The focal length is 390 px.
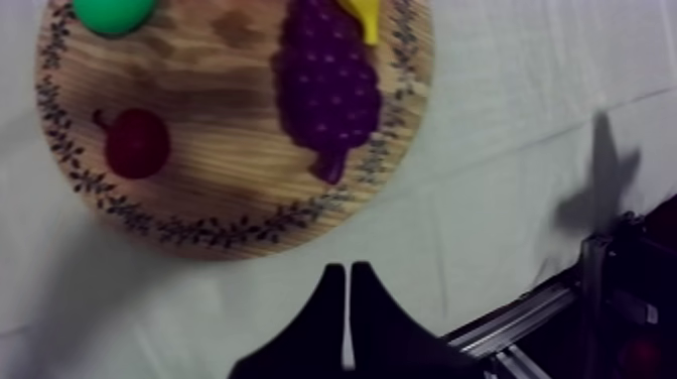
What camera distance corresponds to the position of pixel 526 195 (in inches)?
14.21

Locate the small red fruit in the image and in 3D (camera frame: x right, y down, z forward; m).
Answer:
(135,142), at (-0.132, -0.033, 0.228)

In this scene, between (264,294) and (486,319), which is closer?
(264,294)

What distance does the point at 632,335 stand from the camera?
355 mm

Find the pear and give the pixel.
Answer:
[113, 12]

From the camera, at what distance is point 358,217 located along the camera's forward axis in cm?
32.3

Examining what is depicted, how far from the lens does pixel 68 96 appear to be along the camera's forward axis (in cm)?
24.3

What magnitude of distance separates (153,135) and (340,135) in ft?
0.410

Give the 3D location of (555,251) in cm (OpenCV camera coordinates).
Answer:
(24.5, 6.7, 38.8)

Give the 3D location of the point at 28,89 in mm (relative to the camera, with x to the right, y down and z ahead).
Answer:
(-255, -85, 237)

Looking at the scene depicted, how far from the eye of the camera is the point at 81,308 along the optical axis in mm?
284

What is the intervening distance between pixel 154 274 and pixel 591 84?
48.1 centimetres

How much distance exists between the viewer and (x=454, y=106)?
32.4 centimetres

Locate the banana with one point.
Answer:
(364,15)

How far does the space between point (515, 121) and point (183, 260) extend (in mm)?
323

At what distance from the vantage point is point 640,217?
380mm

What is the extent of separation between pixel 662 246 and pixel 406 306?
305 mm

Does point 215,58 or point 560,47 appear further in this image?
point 560,47

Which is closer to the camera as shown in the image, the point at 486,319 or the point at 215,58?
the point at 215,58

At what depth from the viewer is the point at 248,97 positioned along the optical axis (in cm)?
28.4

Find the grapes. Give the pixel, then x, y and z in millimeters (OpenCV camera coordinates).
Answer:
(327, 90), at (-7, -66, 245)
